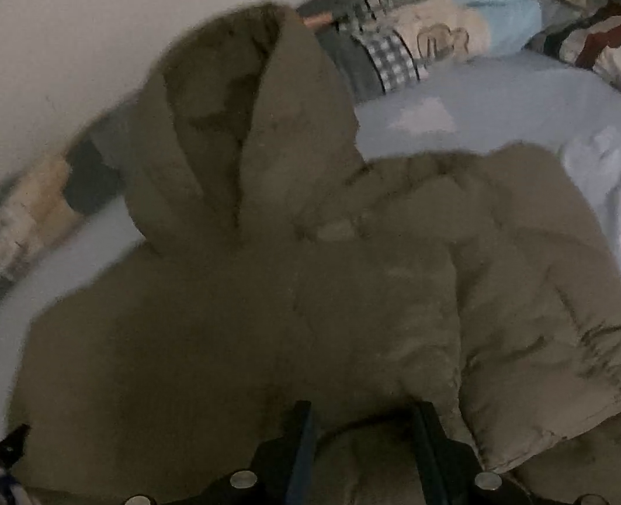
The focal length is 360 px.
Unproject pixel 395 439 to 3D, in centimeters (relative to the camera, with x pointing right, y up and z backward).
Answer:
(3.0, -6.7, -11.4)

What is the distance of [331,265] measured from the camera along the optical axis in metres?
0.19

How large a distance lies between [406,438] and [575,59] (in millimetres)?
673

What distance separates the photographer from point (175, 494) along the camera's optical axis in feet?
0.40

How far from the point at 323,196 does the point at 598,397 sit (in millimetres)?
240

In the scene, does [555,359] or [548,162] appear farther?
[548,162]

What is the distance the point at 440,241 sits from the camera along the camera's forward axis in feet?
0.61

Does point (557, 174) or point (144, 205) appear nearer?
point (557, 174)

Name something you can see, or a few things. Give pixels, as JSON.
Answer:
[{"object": "white wall", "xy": [47, 3]}]

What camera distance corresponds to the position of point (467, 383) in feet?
0.44

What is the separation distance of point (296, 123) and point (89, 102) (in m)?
0.91

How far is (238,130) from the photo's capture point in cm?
43.7

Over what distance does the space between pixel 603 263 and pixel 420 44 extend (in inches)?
16.76

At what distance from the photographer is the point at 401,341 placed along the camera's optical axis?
14.0 centimetres

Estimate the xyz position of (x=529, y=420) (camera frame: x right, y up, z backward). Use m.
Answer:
(0.087, -0.065, -0.113)

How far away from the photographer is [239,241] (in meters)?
0.30

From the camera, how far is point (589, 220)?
0.543ft

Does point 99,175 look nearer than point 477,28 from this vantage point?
No
